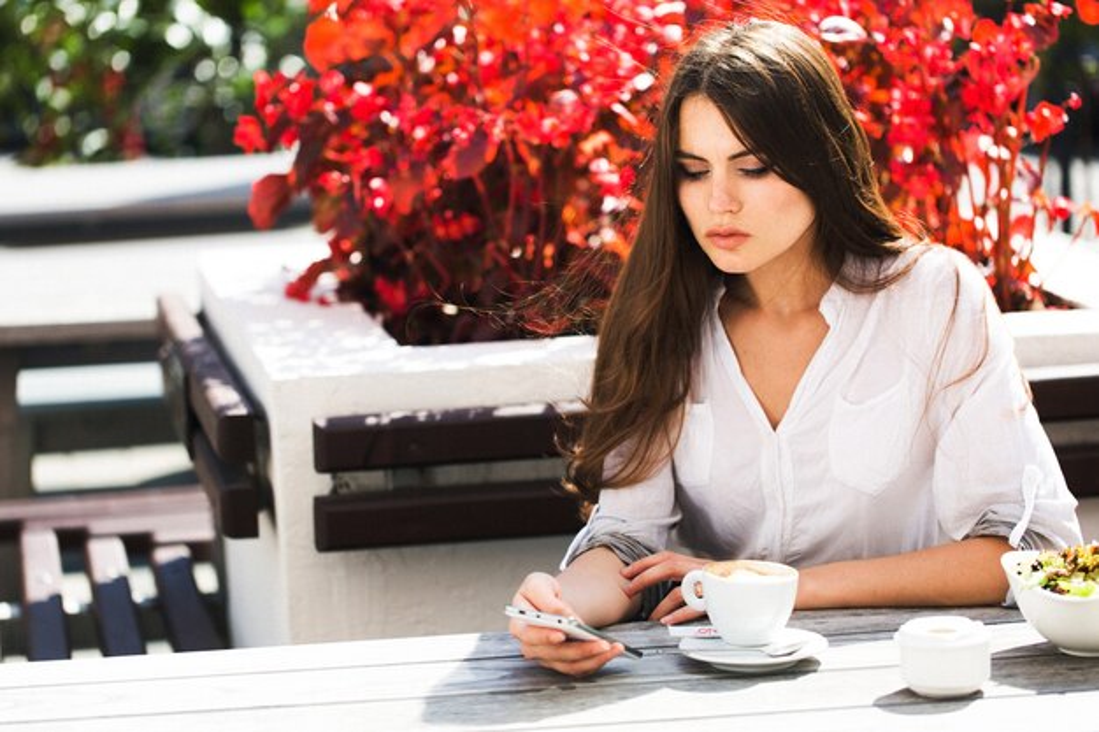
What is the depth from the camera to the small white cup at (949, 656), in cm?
231.7
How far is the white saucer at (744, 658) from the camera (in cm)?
241.1
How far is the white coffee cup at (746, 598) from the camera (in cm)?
241.2
